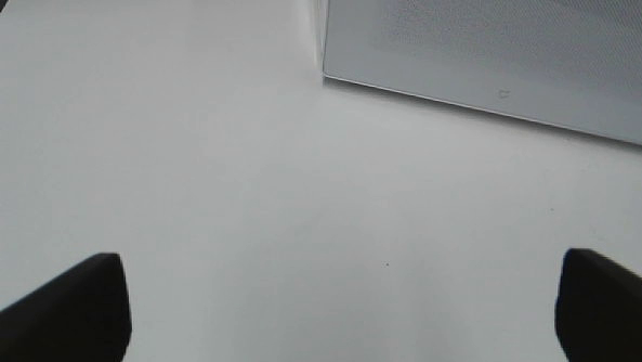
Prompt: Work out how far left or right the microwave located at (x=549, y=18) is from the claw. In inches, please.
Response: 6.8 inches right.

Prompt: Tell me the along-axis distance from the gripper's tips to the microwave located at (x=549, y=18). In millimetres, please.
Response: 344 millimetres.

